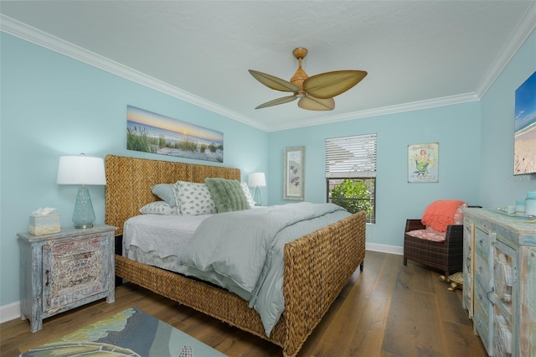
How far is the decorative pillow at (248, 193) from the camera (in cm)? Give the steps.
Endpoints: (242, 181), (253, 207)
Real span ≈ 41.8 cm
Apparent span = √((253 − 242)² + (207 − 181)²) = 28 px
Focal length ≈ 230 px
Distance from the camera = focal length × real span / apparent span = 230 × 41.8 / 28 = 343.4 cm
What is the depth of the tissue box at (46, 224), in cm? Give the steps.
Endpoints: (28, 226), (60, 223)
Real span ≈ 26.2 cm
Apparent span = √((60 − 28)² + (226 − 223)²) = 32 px
Distance from the camera = focal length × real span / apparent span = 230 × 26.2 / 32 = 188.3 cm
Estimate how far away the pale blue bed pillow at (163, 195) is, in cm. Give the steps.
Endpoints: (151, 192), (174, 192)
Real span ≈ 28.4 cm
Apparent span = 174 − 151 = 23 px
Distance from the camera = focal length × real span / apparent span = 230 × 28.4 / 23 = 284.0 cm
